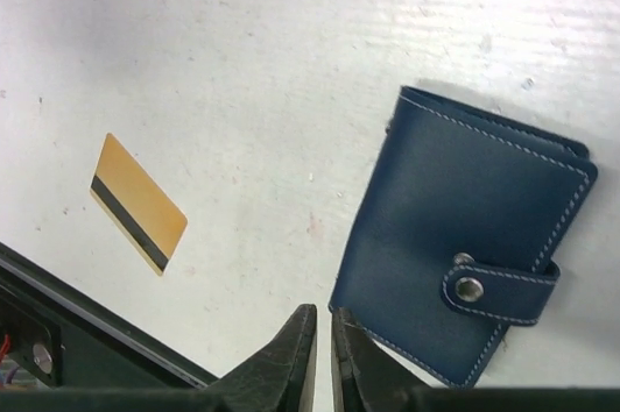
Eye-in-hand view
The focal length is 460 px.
**Question:** Is the navy card holder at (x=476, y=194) inside 0.2 meters of the manipulator's finger tips?
**Answer:** yes

